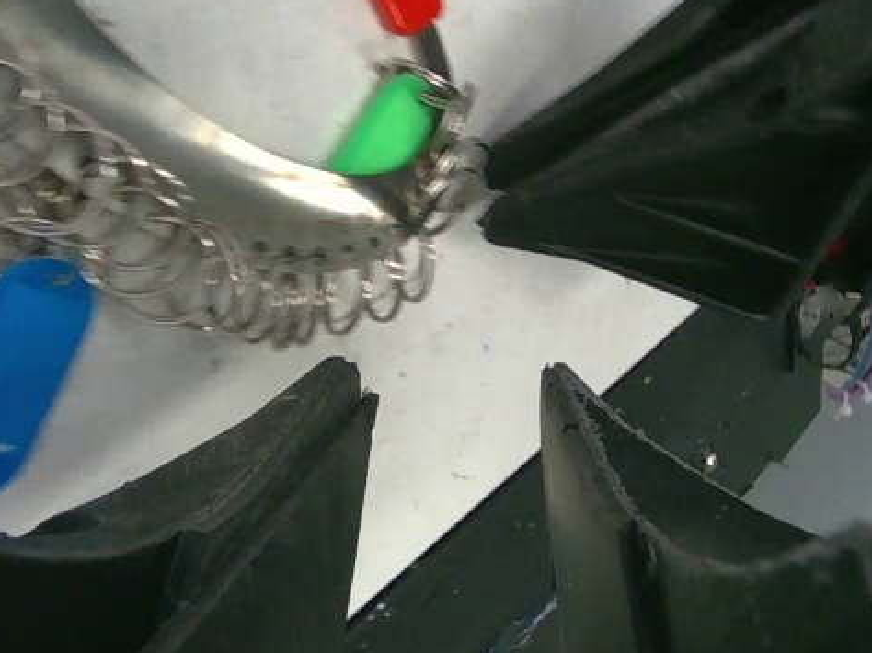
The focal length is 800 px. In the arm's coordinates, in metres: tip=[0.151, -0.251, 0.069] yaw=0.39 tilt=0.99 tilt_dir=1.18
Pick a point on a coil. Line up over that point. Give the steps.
Coil: at (43, 190)
Where the gripper would land: (269, 311)
Gap right in the picture ≈ -0.047 m
Gap up in the picture ≈ 0.033 m
Picture right, in the arm's axes = (cos(yaw), sin(yaw)) = (cos(0.39), sin(0.39)) = (0.925, 0.380)
Picture up, in the arm's axes = (-sin(yaw), cos(yaw)) = (-0.380, 0.925)
Move = gap right · picture right + gap up · picture up = -0.047 · (0.925, 0.380) + 0.033 · (-0.380, 0.925) = (-0.056, 0.013) m
Goal = tip + move = (0.151, -0.251) + (-0.056, 0.013) = (0.095, -0.238) m
Distance to move = √((-0.056)² + 0.013²) = 0.057 m
Lined up already (within 0.02 m)? 0.057 ≥ 0.02, so no
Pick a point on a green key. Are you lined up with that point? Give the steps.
Green key: at (396, 126)
Where the gripper would land: (269, 311)
Gap right in the picture ≈ 0.036 m
Gap up in the picture ≈ 0.043 m
Picture right, in the arm's axes = (cos(yaw), sin(yaw)) = (cos(0.39), sin(0.39)) = (0.925, 0.380)
Picture up, in the arm's axes = (-sin(yaw), cos(yaw)) = (-0.380, 0.925)
Move = gap right · picture right + gap up · picture up = 0.036 · (0.925, 0.380) + 0.043 · (-0.380, 0.925) = (0.017, 0.053) m
Goal = tip + move = (0.151, -0.251) + (0.017, 0.053) = (0.168, -0.198) m
Distance to move = √(0.017² + 0.053²) = 0.056 m
Lined up (within 0.02 m)? 0.056 ≥ 0.02, so no
